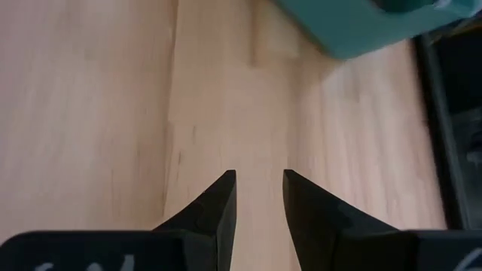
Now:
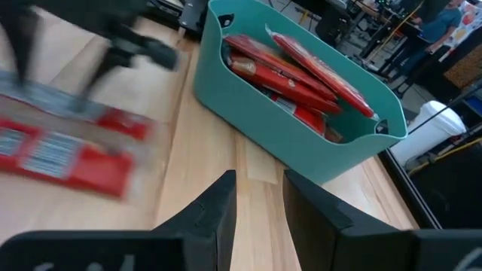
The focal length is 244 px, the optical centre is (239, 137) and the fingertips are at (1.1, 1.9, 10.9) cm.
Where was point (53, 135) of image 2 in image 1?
out of view
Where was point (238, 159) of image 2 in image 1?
[257, 25]
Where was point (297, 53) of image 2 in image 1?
out of view
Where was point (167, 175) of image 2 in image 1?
[176, 46]
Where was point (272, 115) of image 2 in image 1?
out of view
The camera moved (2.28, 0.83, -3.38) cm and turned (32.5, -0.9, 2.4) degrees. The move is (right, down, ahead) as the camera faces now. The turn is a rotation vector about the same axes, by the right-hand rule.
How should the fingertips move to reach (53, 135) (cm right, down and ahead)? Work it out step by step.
In image 1: out of view, so can't triangulate
Estimated depth: about 20.6 cm
Right of the camera: about -15.9 cm
Down from the camera: about -0.1 cm
From the fingertips = (right, down, depth) - fingertips = (-15.9, -0.1, 20.6) - (1.1, 1.9, 10.9) = (-17.0, -2.0, 9.7) cm
Between the fingers? no
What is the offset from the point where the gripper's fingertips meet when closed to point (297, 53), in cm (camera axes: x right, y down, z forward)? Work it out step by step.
In image 1: out of view, so can't triangulate
Estimated depth: about 31.5 cm
Right of the camera = (x - centre x) * depth / focal length = (297 - 239) * 31.5 / 244 = 7.5 cm
Down from the camera = (y - centre y) * depth / focal length = (53 - 137) * 31.5 / 244 = -10.8 cm
From the fingertips = (right, down, depth) - fingertips = (7.5, -10.8, 31.5) - (1.1, 1.9, 10.9) = (6.4, -12.7, 20.6) cm
Between the fingers? no
